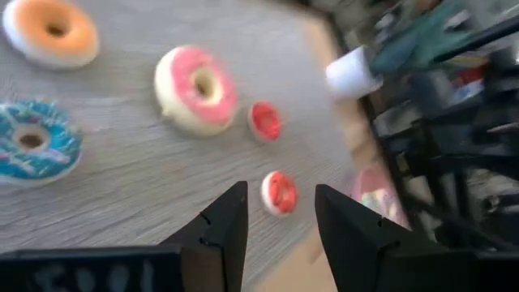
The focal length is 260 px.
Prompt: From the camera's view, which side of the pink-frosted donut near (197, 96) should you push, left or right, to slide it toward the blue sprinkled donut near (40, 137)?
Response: right

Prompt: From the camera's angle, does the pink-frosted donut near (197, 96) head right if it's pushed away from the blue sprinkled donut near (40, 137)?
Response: yes

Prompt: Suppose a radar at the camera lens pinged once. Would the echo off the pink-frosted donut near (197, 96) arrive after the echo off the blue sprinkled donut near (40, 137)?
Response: yes

